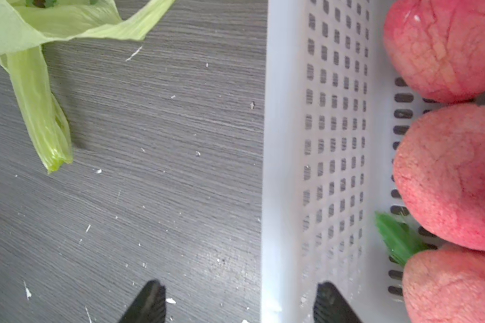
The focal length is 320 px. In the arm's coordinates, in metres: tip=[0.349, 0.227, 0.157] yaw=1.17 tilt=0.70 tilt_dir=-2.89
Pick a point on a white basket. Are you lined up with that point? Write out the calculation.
White basket: at (332, 75)
Spot straight below the gripper: (294, 255)
Offset right in the image ≈ 0.010 m
Offset up in the image ≈ 0.075 m
Image right, in the arm's axes = (cos(yaw), sin(yaw)) = (cos(1.17), sin(1.17)) = (0.390, 0.921)
Image up, in the arm's axes = (-sin(yaw), cos(yaw)) = (-0.921, 0.390)
Move = offset right × image right + offset up × image up = 0.010 × (0.390, 0.921) + 0.075 × (-0.921, 0.390) = (-0.065, 0.038) m
New position = tip + move = (0.349, 0.227) + (-0.065, 0.038) = (0.284, 0.265) m
Distance to move = √((-0.065)² + 0.038²) = 0.075 m
Lined up (within 0.02 m)? 0.075 ≥ 0.02, so no
